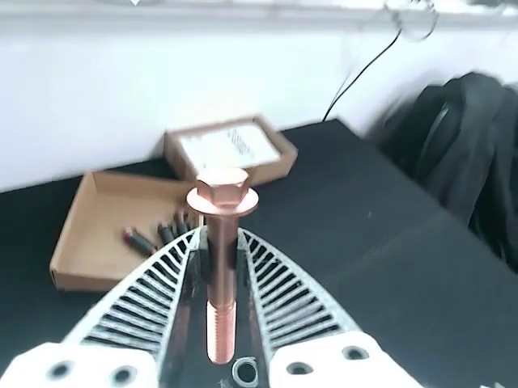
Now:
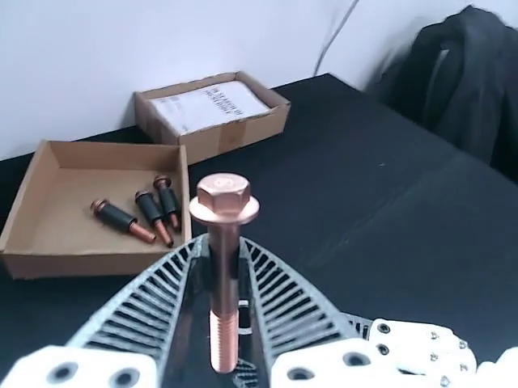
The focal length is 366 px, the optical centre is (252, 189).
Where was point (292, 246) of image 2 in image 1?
hidden
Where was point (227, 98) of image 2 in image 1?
[243, 140]
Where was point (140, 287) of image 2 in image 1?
on the gripper
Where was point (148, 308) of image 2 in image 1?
on the gripper
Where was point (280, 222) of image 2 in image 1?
hidden
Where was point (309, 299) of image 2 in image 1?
on the gripper
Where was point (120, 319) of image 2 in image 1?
on the gripper
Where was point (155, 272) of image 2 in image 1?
on the gripper
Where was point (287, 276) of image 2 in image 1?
on the gripper
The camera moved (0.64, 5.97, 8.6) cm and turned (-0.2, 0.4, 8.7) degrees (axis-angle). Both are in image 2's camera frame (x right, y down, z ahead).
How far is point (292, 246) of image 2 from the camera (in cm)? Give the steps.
Match in image 1: hidden, so can't triangulate
Estimated depth ~ 41.7 cm
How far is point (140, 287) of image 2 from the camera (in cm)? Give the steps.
Match in image 1: it moves with the camera, so can't triangulate
Estimated depth ~ 10.2 cm
